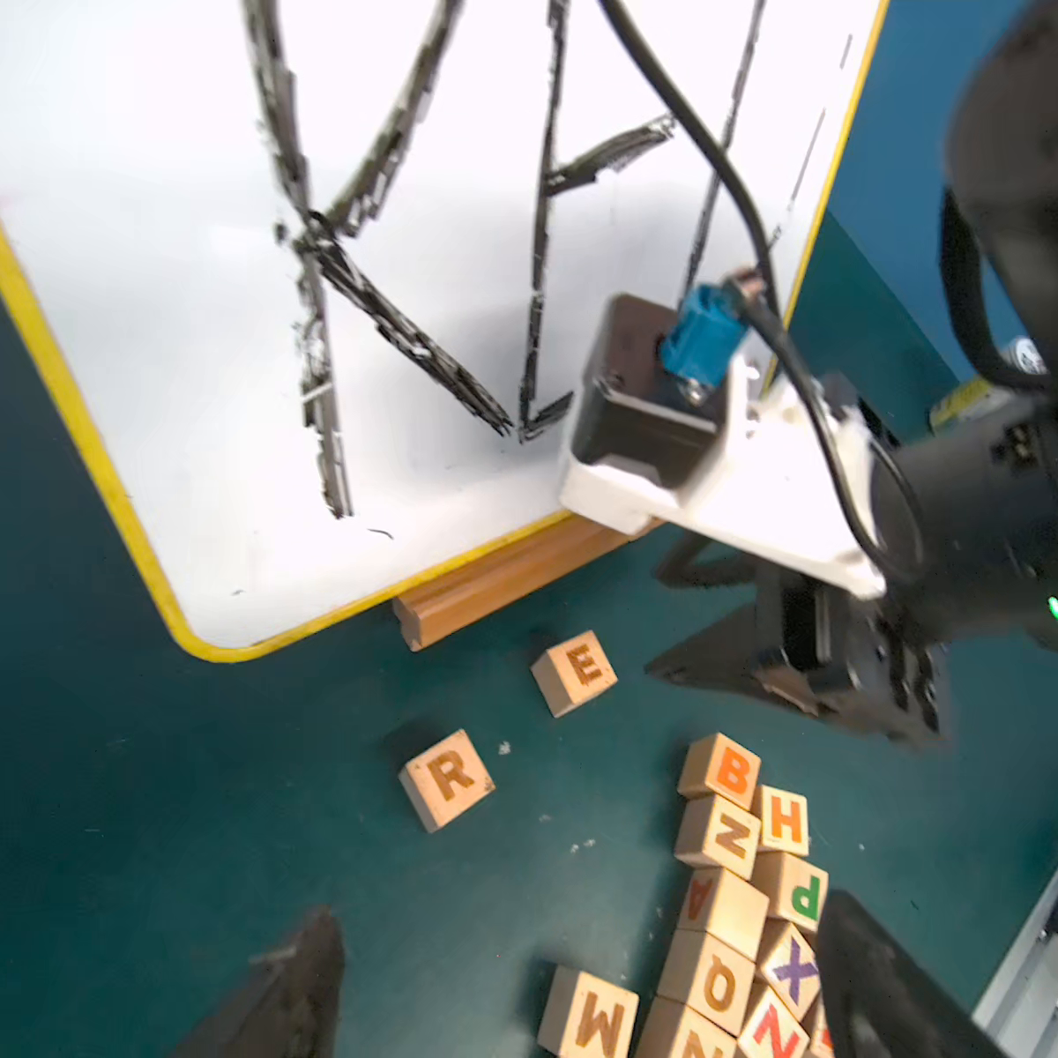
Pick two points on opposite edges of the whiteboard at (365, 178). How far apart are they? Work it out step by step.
True size ~ 18.8 cm
Endpoints: (29, 348), (621, 50)
Size in the image = sqrt((621 - 29)**2 + (348 - 50)**2) = 663 px
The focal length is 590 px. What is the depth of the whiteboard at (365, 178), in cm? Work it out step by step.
Distance = focal length * true size / size in the image = 590 * 18.8 / 663 = 16.7 cm
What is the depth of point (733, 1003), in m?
0.264
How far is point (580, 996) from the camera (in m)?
0.246
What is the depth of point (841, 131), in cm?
28.0
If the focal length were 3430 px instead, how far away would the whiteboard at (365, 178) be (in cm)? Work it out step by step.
Distance = focal length * true size / size in the image = 3430 * 18.8 / 663 = 97.3 cm
